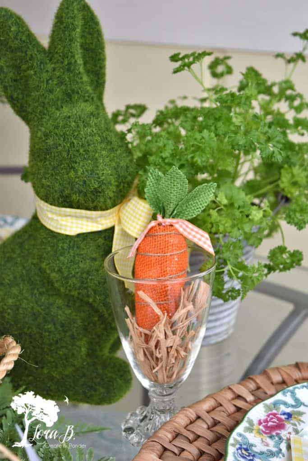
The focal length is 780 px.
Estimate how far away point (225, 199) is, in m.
0.646
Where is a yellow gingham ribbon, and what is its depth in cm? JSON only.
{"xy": [100, 220], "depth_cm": 65.2}
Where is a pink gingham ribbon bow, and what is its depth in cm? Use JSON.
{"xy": [181, 229], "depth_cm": 60.3}
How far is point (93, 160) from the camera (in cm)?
62.3
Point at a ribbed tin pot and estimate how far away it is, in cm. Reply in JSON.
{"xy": [222, 308], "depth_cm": 75.5}
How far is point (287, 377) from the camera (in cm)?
61.6
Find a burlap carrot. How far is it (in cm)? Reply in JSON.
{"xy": [167, 241], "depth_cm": 60.3}
